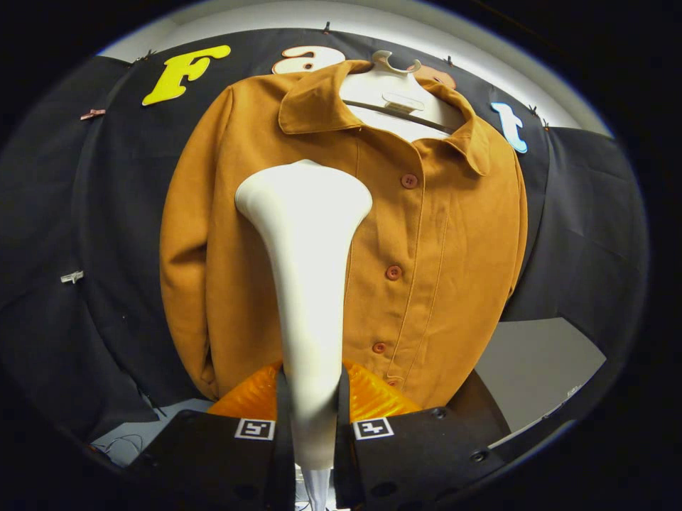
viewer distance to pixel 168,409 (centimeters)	73.4
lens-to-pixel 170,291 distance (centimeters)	17.6
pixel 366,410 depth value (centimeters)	7.8
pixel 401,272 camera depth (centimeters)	20.4
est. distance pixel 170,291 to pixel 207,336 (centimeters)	6.9
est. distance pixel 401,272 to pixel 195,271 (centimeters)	19.0
